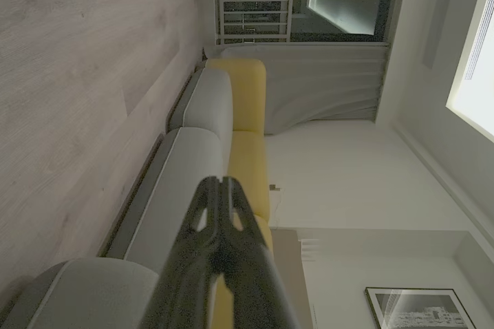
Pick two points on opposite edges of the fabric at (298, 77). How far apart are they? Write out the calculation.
Physical span ≈ 89.9 cm
Endpoints: (298, 45), (298, 122)
Apparent span = 122 − 45 = 77 px
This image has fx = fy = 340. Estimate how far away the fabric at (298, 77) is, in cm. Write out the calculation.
Distance = focal length × physical span / apparent span = 340 × 89.9 / 77 = 397.0 cm
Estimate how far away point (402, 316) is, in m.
2.212
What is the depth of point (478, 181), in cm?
286.1
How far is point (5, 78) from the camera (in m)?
0.696
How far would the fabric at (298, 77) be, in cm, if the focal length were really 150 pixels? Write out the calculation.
Distance = focal length × physical span / apparent span = 150 × 89.9 / 77 = 175.1 cm
